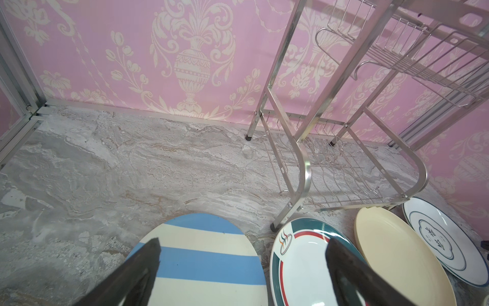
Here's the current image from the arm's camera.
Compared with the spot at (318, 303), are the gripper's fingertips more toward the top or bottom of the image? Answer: top
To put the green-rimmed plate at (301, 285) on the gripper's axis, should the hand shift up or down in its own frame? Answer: down
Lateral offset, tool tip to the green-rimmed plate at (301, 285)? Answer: right 9.7 centimetres
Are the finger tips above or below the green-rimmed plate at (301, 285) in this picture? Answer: above
